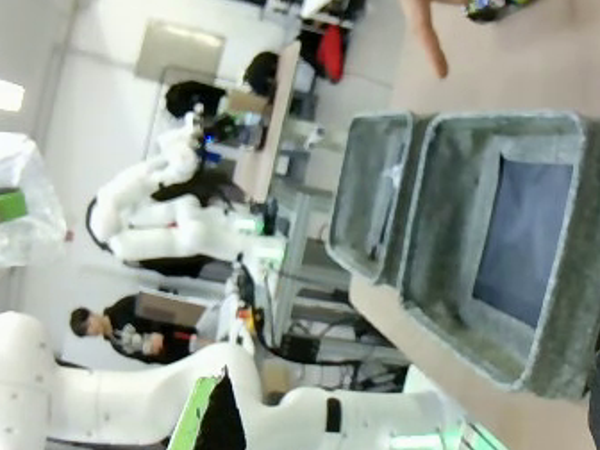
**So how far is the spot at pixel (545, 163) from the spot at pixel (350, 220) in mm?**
475 mm

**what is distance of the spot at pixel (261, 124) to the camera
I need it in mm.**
2745 mm

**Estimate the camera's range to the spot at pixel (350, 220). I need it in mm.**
1044 mm

